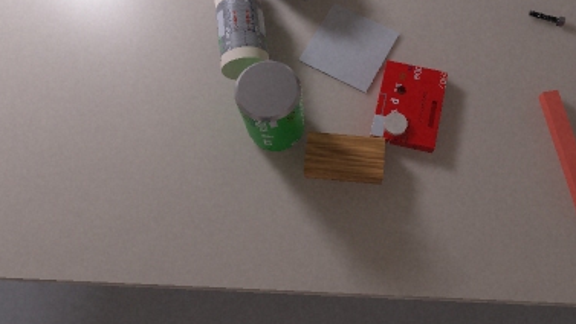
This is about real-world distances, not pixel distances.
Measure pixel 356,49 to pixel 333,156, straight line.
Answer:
approximately 16.5cm
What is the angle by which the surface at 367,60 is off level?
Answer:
approximately 0°
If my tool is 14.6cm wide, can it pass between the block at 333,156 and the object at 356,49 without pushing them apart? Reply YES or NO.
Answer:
NO
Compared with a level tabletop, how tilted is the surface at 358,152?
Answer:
approximately 0°
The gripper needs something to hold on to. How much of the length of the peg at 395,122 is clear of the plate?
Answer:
approximately 0.7cm
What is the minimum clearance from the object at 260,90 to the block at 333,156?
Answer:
approximately 0.9cm
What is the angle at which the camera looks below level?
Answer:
approximately 72°
